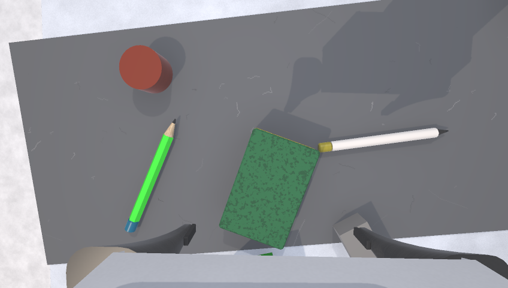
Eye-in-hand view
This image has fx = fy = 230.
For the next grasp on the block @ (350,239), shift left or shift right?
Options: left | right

right

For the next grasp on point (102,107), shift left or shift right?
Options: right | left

left

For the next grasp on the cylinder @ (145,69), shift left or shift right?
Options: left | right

left

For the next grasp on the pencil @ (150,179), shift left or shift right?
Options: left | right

left

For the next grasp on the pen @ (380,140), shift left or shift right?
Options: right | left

right

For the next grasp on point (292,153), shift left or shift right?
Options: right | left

right

